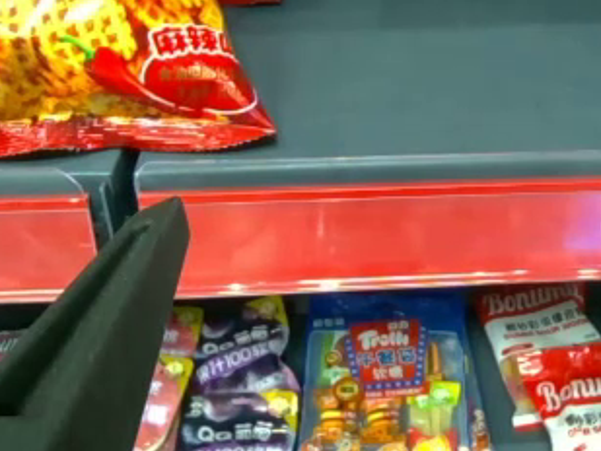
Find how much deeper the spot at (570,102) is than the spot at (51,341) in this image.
Around 15.2 cm.
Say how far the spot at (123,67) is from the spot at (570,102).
Around 16.8 cm.
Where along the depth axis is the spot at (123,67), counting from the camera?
Around 22.0 cm.
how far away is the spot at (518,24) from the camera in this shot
Around 29.4 cm.
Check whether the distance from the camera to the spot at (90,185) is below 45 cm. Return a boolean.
True
